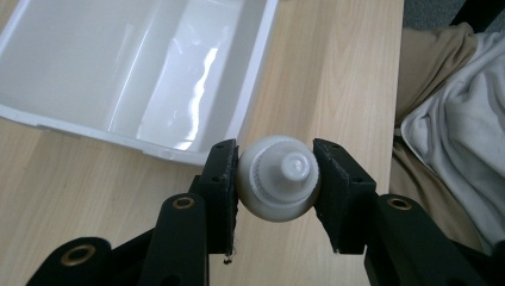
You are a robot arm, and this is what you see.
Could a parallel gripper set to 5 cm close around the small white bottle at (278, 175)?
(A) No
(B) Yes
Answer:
(B)
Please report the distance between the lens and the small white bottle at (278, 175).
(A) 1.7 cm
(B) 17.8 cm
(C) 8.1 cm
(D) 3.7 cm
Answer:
(C)
